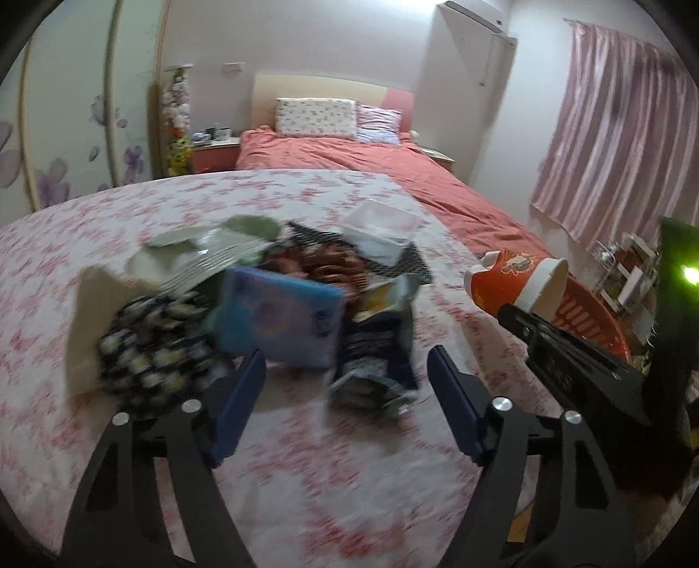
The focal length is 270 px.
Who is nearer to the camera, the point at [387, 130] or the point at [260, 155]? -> Closer: the point at [260, 155]
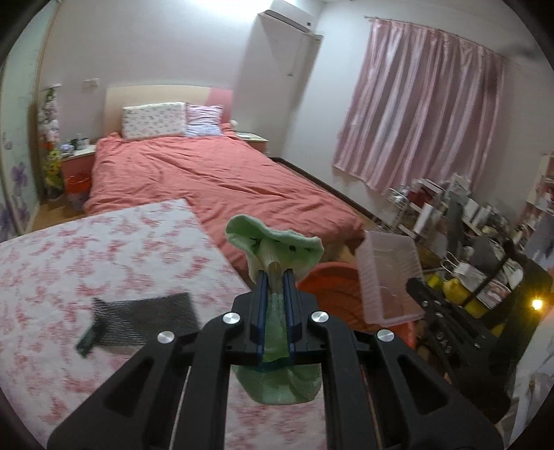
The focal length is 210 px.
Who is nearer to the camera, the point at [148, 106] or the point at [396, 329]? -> Closer: the point at [396, 329]
